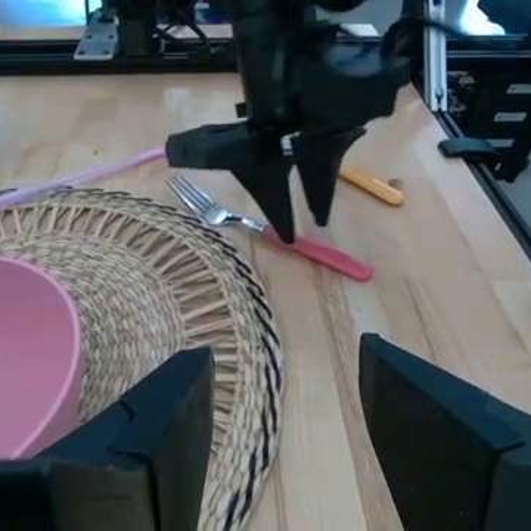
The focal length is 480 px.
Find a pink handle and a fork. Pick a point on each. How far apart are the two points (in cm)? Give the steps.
Pink handle: pixel (316, 251), depth: about 38.4 cm
Fork: pixel (214, 214), depth: about 41.9 cm
Difference across the image: about 9.0 cm
Depth difference = 41.9 - 38.4 = 3.5 cm
Straight-line distance = sqrt(difference across the image^2 + depth difference^2) = sqrt(9.0^2 + 3.5^2) = 9.7 cm
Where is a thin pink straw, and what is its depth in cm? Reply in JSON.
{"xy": [21, 193], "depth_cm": 42.7}
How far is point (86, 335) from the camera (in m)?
0.322
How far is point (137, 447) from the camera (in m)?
0.061
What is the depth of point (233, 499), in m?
0.253
